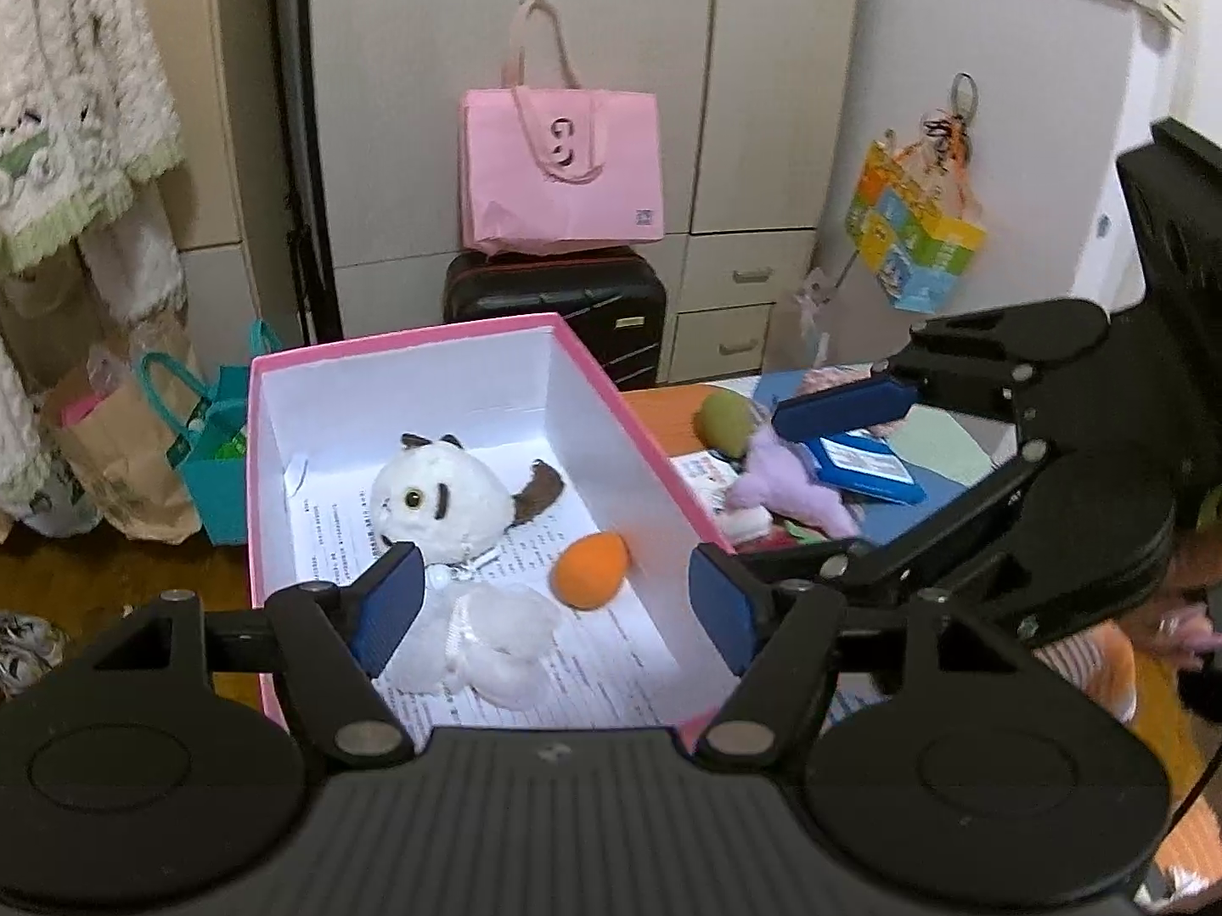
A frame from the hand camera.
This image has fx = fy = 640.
<question>For grasp planning: is the width of the orange soft toy more than 98 millimetres?</question>
<answer>no</answer>
<question>The box at x=516, y=386 is the target. Which way does the purple plush have to move in the image to reach it, right or left?</question>
<answer>left</answer>
<question>In the wrist camera image, does the purple plush need to be moved right or left to be at the orange soft toy?</question>
<answer>left</answer>
